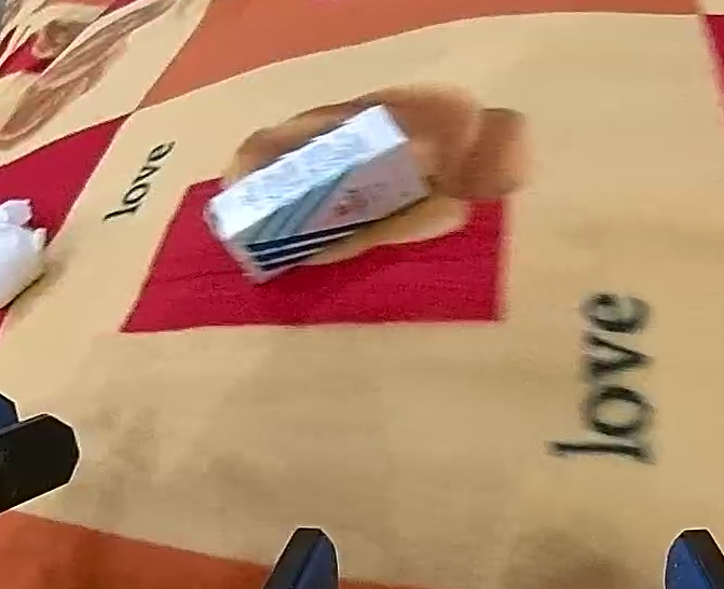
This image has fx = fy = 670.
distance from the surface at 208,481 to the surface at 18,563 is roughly 9cm
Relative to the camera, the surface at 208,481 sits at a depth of 20cm.
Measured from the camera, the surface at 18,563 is 21cm away.
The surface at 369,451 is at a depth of 18cm.
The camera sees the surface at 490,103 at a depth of 26cm.
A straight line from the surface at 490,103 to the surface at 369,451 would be 16cm long.
